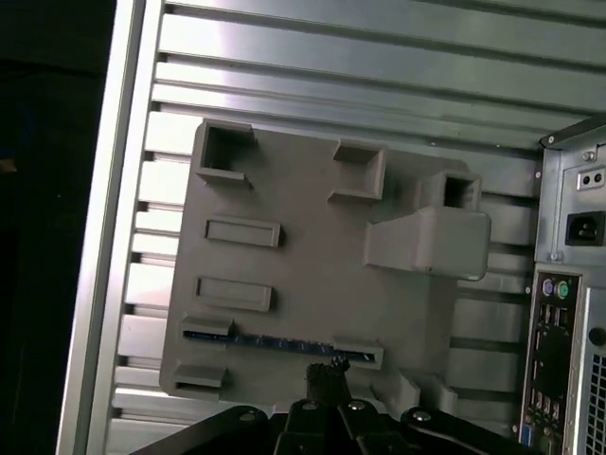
The estimated width of the grey fixture block near (222, 227) is 0.7 in.
The grey fixture block near (222, 227) appears at a camera distance of 10.8 in.
